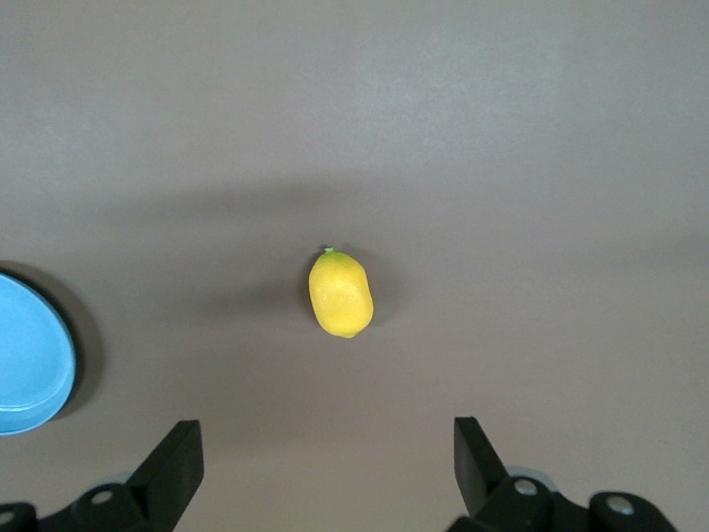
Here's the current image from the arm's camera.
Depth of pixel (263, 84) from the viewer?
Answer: 40.7 cm from the camera.
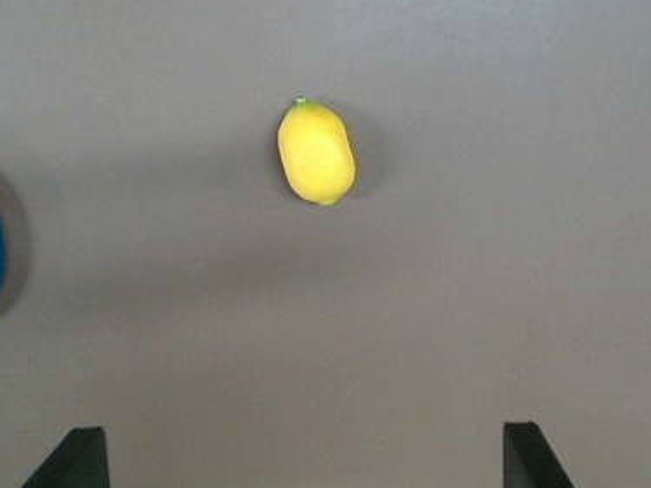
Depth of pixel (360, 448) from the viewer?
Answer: 68.6 cm from the camera.
